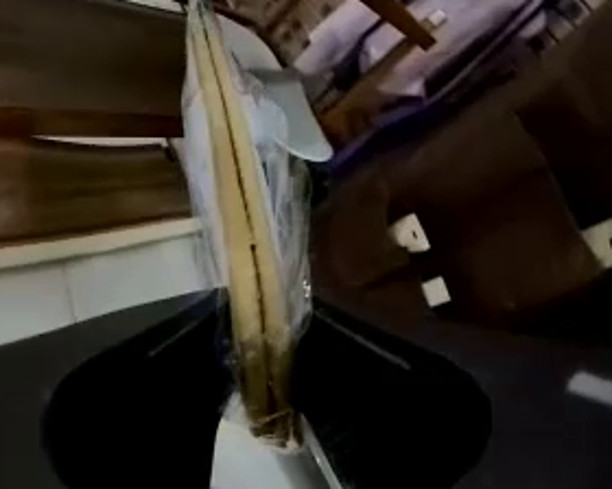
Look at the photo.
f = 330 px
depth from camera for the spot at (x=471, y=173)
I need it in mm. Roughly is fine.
413

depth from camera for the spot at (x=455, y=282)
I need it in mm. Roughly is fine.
438

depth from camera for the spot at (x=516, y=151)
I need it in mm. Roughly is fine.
369

